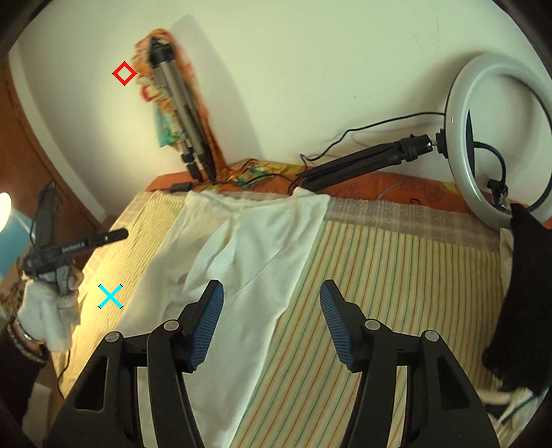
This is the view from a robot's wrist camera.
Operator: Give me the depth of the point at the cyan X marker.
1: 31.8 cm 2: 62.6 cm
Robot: 1
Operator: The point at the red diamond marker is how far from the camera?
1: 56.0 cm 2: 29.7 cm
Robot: 2
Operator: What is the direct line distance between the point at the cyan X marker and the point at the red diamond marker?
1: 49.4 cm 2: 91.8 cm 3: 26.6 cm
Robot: 1
